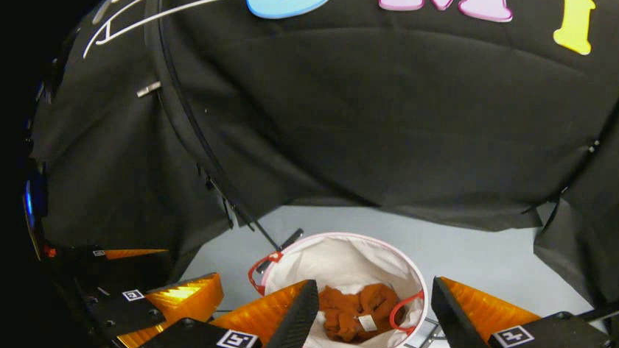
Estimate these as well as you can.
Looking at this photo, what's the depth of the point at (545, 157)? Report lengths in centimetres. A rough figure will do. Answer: 52
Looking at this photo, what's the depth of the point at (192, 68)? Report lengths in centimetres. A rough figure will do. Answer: 75
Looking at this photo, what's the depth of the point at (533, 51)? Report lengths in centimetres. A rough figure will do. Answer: 32
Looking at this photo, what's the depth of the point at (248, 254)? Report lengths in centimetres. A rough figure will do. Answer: 126
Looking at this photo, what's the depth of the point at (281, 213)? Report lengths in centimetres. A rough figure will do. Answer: 138
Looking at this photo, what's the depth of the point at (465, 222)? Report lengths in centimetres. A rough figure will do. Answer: 92
